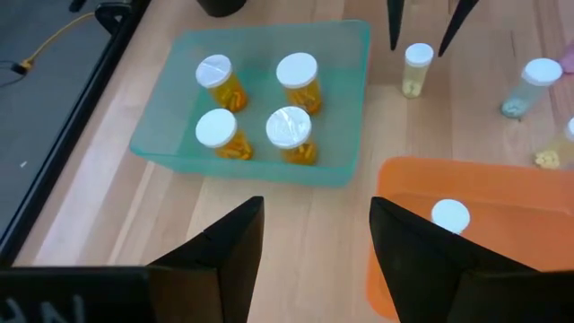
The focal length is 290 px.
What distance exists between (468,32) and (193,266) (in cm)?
43.2

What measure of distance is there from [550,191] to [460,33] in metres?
0.227

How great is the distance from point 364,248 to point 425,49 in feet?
0.685

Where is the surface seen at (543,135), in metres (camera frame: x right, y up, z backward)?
(0.256, 0.030, -0.289)

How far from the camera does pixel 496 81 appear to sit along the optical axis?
12.83 inches

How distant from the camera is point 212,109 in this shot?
1.322ft

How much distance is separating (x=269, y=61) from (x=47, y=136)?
2.064 m

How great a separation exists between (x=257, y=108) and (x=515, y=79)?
0.993 ft

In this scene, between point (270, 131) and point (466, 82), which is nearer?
point (270, 131)

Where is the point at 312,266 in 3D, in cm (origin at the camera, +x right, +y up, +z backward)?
(2.3, -10.2, -28.8)

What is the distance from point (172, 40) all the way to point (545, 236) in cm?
55.9

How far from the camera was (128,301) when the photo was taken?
3.6 cm

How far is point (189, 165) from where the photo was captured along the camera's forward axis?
0.327 metres

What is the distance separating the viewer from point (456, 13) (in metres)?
0.284

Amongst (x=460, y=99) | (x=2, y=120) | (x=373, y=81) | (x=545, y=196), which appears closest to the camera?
(x=545, y=196)

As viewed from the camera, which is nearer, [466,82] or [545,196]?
[545,196]

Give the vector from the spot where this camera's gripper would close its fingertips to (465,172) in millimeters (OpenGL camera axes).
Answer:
(140, 12, -136)

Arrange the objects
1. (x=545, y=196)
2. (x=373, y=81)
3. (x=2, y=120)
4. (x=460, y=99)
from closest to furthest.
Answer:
(x=545, y=196)
(x=460, y=99)
(x=373, y=81)
(x=2, y=120)

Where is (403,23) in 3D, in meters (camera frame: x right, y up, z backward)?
(0.155, 0.192, -0.393)

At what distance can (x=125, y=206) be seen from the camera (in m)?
0.371

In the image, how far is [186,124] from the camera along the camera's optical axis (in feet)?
1.309

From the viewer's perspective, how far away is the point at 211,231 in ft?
0.259

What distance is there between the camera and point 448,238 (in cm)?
7.2

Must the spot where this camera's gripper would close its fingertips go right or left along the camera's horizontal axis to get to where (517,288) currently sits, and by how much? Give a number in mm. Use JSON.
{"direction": "right", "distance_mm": 24}

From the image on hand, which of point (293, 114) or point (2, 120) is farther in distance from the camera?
point (2, 120)

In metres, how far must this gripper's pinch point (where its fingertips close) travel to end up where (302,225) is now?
0.203

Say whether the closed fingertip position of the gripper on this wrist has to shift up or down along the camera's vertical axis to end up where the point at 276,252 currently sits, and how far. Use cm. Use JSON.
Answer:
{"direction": "down", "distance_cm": 7.3}
